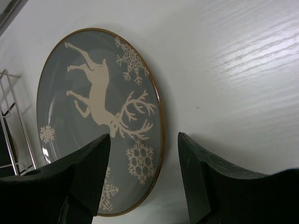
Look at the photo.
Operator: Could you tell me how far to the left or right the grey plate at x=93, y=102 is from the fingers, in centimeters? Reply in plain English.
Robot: The lateral shift required before the jaws line up with the grey plate at x=93, y=102 is 6.3 centimeters to the left.
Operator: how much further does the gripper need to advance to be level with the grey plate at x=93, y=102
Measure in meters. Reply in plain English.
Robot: The approach depth from the fingertips to the grey plate at x=93, y=102 is about 0.073 meters.
